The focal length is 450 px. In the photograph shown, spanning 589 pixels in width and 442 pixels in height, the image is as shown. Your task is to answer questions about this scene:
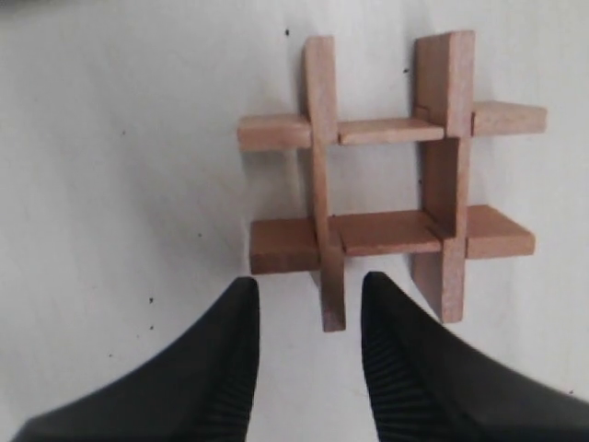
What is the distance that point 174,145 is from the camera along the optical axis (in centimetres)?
13.0

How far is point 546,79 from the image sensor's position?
13.4cm

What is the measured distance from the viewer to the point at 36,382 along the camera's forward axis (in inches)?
5.79

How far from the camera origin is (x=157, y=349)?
0.483 ft

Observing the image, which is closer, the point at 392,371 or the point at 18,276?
the point at 392,371

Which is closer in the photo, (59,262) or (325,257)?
(325,257)

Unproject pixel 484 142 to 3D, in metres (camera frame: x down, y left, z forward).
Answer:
(-0.018, -0.057, 0.137)

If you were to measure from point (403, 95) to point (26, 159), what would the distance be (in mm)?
108

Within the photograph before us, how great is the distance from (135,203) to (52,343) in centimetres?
5.3

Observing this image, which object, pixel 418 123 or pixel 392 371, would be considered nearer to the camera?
pixel 392 371

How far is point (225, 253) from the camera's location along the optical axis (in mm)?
140

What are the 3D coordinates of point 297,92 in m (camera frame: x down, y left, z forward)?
(-0.031, -0.001, 0.129)

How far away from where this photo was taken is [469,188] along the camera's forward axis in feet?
0.461

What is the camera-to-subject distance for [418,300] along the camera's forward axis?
0.149 m

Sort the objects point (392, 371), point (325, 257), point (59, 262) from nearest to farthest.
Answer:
point (392, 371)
point (325, 257)
point (59, 262)

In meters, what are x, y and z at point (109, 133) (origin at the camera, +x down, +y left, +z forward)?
(-0.019, 0.052, 0.128)

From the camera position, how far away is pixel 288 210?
13.7 centimetres

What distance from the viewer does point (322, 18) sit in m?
0.124

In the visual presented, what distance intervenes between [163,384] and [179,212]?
0.244 ft

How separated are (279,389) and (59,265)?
3.19 inches

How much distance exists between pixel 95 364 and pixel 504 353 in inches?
5.41

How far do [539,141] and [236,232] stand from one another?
96 millimetres

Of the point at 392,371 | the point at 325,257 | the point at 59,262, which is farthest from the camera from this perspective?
the point at 59,262
